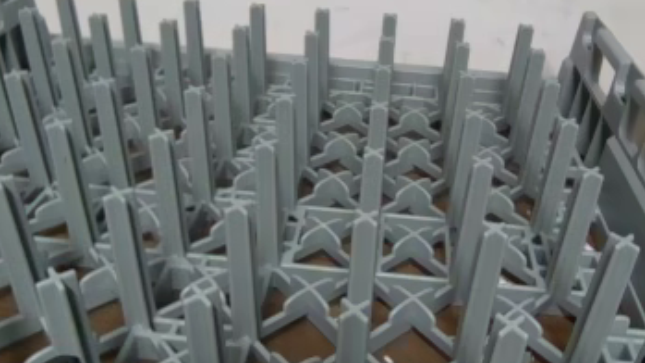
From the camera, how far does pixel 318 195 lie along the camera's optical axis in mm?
388

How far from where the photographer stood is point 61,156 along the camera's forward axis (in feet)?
1.037

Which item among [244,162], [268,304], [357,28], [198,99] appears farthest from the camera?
[357,28]

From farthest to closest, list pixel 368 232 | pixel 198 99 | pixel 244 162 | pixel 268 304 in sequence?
pixel 244 162 > pixel 198 99 > pixel 268 304 > pixel 368 232

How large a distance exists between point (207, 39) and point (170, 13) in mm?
45

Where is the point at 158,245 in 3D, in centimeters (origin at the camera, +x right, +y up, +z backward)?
(-9.6, -3.7, -35.7)

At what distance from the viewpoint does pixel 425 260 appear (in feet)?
1.123

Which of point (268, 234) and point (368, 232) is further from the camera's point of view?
point (268, 234)

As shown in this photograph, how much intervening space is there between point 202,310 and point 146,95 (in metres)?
0.300

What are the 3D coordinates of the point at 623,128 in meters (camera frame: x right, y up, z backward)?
(0.189, 0.033, -0.365)

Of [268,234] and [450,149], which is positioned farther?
[450,149]

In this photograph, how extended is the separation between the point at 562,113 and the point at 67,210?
1.194 feet

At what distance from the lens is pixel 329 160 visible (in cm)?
43.3

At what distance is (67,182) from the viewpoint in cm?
32.5

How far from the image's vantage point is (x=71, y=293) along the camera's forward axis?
219 millimetres

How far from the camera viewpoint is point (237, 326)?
28.2cm

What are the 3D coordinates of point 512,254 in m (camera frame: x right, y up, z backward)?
(0.110, -0.042, -0.342)

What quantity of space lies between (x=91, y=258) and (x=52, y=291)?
130mm

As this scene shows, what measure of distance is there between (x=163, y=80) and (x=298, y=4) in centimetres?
16.5

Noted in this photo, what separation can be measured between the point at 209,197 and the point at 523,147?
231 mm

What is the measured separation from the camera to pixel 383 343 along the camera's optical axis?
0.972 feet

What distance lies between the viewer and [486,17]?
558 mm

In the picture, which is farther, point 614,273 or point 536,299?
point 536,299
